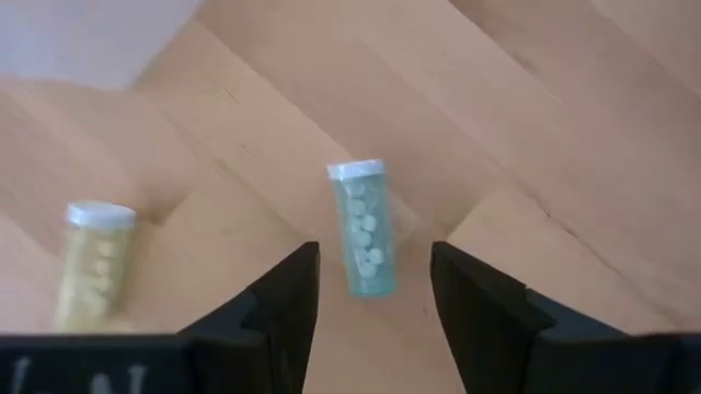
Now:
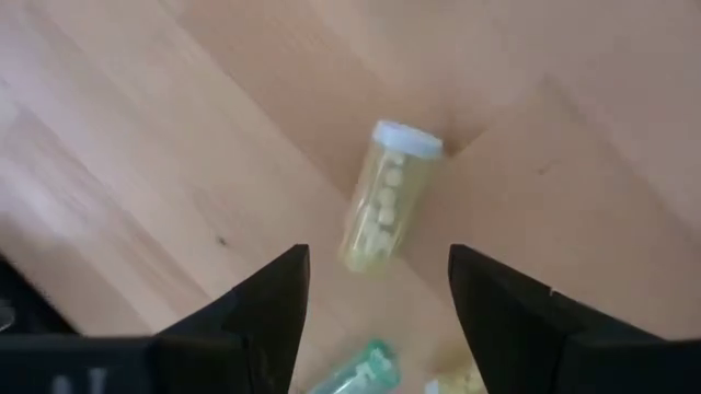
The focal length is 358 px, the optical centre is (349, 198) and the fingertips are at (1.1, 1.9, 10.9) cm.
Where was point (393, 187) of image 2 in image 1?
[107, 257]
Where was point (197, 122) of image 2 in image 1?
out of view
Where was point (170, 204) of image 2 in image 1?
out of view
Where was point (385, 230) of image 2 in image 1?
[103, 296]
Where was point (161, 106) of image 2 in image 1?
out of view
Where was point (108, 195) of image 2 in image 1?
out of view
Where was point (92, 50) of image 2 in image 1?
out of view
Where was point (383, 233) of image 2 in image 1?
[102, 299]
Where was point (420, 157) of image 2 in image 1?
[124, 228]
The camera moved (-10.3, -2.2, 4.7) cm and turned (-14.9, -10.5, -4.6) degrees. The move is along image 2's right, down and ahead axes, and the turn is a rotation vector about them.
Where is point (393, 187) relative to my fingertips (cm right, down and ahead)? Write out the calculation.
In image 1: (107, 257)
Lens distortion: small
With the camera's turn undone = (107, 257) rotated by (14.9, 10.5, 4.6) degrees = (193, 147)
Parallax in x = 193 - 393 = -200 px
Pixels from centre = 193 - 349 = -156 px
Depth = (focal length · move right - pixels from centre · move ahead) / parallax = (358 · (-10.3) - (-156) · 4.7) / (-200) = (-3687.4 - (-733.2)) / (-200) = -2954.2 / (-200) = 14.8 cm
Right of the camera = (x - centre x) · depth / focal length = (393 - 349) · 14.8 / 358 = 1.8 cm
Down from the camera = (y - centre y) · depth / focal length = (187 - 198) · 14.8 / 358 = -0.5 cm
Offset = (right, down, depth) - fingertips = (1.8, -0.5, 14.8) - (1.1, 1.9, 10.9) = (0.7, -2.4, 3.9) cm
Between the fingers? no
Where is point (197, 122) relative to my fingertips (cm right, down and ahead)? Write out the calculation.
In image 1: out of view, so can't triangulate
Depth by eye ≈ 16.8 cm
Right of the camera = (x - centre x) · depth / focal length = (197 - 349) · 16.8 / 358 = -7.1 cm
Down from the camera = (y - centre y) · depth / focal length = (122 - 198) · 16.8 / 358 = -3.6 cm
Offset = (right, down, depth) - fingertips = (-7.1, -3.6, 16.8) - (1.1, 1.9, 10.9) = (-8.2, -5.5, 5.9) cm
Between the fingers? no
